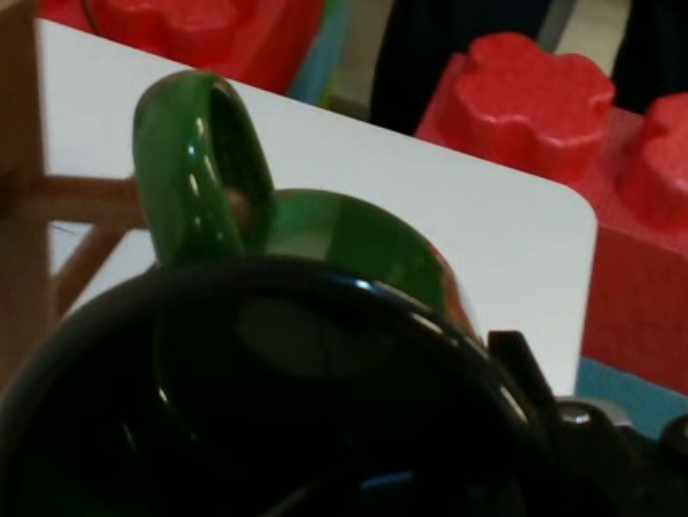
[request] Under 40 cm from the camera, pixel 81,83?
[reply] No
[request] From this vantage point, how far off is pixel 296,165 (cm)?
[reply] It's about 61.5 cm away.
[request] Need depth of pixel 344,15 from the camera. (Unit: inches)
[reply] Close to 45.1 in.
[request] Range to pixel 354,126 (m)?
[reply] It's 0.644 m away.
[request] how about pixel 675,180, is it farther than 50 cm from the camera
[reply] Yes
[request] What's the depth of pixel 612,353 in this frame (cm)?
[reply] It's roughly 85.5 cm from the lens.
